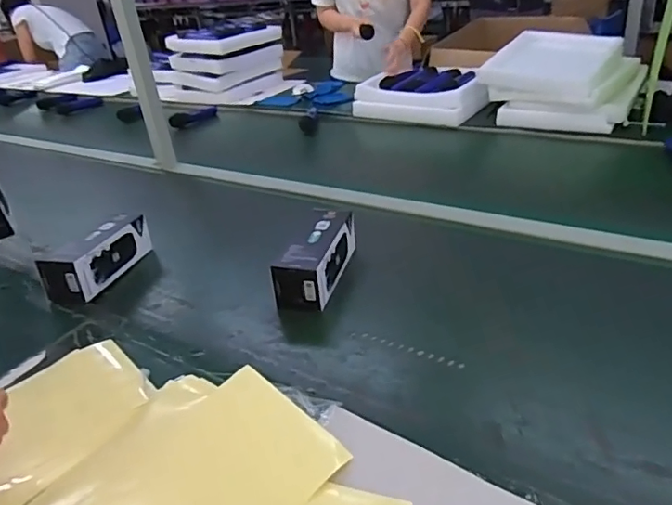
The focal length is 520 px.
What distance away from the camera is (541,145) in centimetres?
145.4

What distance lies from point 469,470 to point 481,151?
1.208m

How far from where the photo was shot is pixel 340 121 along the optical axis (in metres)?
1.687

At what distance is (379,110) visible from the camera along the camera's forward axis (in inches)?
64.70

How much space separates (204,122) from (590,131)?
4.254 feet

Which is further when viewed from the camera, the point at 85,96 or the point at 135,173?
the point at 85,96

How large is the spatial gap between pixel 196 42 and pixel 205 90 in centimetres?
18.1

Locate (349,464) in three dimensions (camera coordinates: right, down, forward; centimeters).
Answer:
(1.4, 21.4, 52.9)

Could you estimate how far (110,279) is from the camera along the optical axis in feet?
2.994

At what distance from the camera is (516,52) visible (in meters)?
1.560

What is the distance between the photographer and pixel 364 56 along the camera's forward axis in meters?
2.074

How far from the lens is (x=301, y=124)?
1.680m

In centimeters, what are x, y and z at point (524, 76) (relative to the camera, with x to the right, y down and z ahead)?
(52.2, -48.6, 144.9)

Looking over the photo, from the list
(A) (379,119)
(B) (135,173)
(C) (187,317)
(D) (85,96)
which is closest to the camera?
(C) (187,317)

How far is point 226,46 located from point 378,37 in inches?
22.68

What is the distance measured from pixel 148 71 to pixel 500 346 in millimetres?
1065

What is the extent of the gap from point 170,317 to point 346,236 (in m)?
0.314

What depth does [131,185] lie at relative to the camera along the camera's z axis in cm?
145.6

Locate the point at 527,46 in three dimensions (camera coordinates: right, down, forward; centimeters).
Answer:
(56.9, -61.1, 155.8)

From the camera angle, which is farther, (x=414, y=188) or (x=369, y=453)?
(x=414, y=188)

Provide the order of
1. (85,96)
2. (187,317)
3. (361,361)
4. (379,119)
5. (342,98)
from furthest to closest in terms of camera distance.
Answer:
(85,96) > (342,98) > (379,119) > (187,317) > (361,361)

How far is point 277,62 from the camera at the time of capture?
2.205m

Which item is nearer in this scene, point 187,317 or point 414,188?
point 187,317
